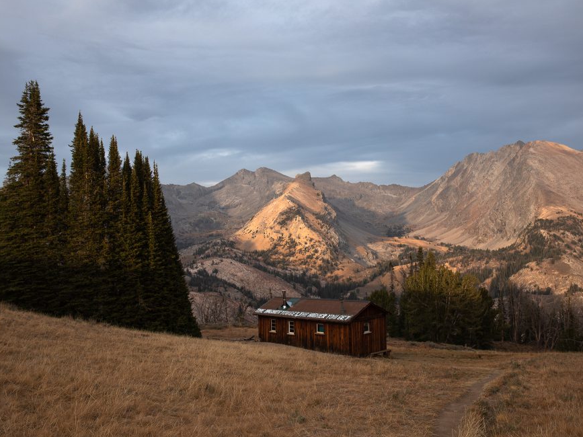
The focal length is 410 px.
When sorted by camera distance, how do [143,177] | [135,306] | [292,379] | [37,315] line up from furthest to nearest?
[143,177], [135,306], [37,315], [292,379]

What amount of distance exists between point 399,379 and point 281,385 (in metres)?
8.46

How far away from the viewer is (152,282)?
47337 millimetres

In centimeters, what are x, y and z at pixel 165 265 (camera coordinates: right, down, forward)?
(-1544, 572, 5032)

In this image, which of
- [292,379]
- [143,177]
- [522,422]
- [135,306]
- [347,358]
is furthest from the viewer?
[143,177]

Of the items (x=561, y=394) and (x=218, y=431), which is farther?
(x=561, y=394)

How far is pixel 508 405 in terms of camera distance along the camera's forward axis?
644 inches

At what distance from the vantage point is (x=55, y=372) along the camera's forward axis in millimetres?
14505

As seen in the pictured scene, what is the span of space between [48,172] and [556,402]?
45126 millimetres

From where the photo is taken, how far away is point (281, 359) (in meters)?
27.5

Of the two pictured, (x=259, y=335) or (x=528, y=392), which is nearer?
(x=528, y=392)

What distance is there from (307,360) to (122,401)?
694 inches

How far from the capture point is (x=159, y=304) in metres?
47.8

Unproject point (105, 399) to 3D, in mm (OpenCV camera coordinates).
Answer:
(-5699, 5552, 12701)

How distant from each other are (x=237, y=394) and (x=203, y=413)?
2.89m

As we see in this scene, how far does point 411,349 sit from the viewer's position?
55275 millimetres

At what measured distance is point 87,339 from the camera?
23070 millimetres

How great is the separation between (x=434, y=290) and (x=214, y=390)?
71.2 m

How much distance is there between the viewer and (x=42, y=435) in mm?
9288

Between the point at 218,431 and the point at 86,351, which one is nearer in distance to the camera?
the point at 218,431

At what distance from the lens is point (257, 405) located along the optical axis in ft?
48.1

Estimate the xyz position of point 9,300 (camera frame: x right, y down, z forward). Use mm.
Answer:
(-25989, 7592, 38059)

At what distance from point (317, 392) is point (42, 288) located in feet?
109
